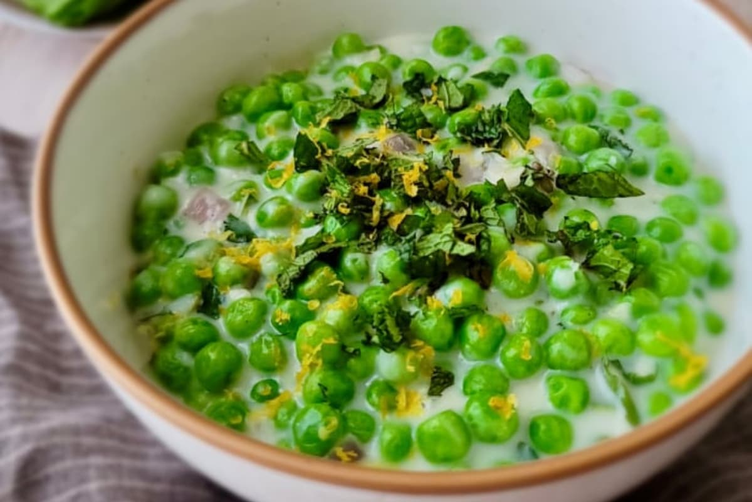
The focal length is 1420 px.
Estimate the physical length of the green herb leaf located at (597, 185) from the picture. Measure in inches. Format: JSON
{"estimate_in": 0.6}

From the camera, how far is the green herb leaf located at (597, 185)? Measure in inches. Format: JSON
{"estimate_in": 10.2}

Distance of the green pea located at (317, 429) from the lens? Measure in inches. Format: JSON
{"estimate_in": 9.0}

